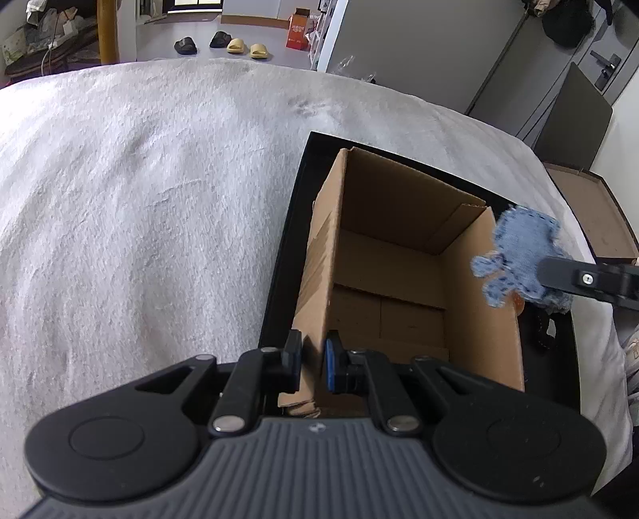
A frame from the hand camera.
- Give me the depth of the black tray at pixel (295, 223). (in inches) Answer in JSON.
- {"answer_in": 11.4}
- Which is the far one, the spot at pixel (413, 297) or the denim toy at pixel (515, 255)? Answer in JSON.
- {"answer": "spot at pixel (413, 297)"}
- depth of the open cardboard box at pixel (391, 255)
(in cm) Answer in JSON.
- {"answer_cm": 28.2}
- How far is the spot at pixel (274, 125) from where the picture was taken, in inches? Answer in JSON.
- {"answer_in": 15.7}
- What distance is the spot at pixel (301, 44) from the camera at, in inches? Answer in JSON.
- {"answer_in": 62.9}
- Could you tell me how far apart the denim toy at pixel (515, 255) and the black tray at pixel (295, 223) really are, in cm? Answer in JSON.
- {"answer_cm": 20.0}
